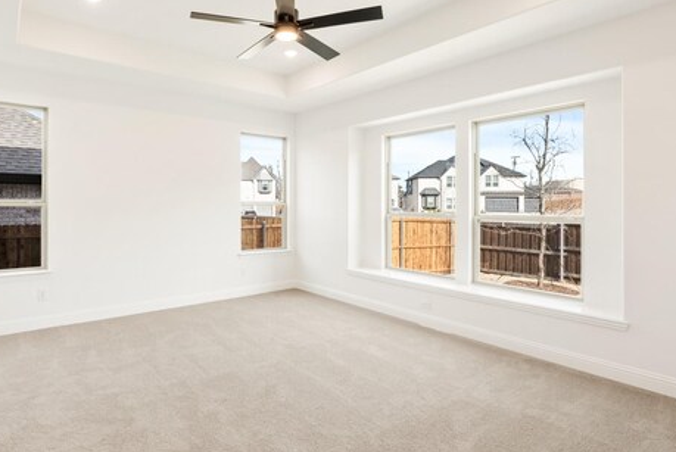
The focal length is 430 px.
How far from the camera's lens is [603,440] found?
8.83 ft

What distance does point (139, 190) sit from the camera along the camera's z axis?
487cm

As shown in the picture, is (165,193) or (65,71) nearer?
(65,71)

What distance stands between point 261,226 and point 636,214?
4.38 metres

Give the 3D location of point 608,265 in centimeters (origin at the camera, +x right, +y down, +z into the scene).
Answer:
(217, 31, 383)

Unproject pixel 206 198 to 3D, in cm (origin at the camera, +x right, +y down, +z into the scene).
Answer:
(-176, -38, 552)

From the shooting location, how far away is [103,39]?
3920 millimetres

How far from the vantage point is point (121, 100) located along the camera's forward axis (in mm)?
4660

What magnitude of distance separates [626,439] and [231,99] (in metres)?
5.01

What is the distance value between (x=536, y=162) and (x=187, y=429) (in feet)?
12.3

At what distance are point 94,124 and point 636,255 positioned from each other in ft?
17.0

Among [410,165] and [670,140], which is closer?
[670,140]

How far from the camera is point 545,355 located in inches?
156

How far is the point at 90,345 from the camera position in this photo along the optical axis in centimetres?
381

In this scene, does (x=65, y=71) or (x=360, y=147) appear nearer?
(x=65, y=71)

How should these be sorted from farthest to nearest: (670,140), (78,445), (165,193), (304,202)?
(304,202)
(165,193)
(670,140)
(78,445)

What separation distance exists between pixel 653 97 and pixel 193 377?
12.9 feet

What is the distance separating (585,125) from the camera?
3.89 meters

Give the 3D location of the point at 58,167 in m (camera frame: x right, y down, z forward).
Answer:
(-3.00, -0.63, 4.24)

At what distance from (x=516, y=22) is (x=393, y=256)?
3.12 metres

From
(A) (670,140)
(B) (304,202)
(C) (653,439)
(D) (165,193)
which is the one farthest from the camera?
(B) (304,202)

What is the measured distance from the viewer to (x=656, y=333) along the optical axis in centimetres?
341

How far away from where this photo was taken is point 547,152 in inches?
167
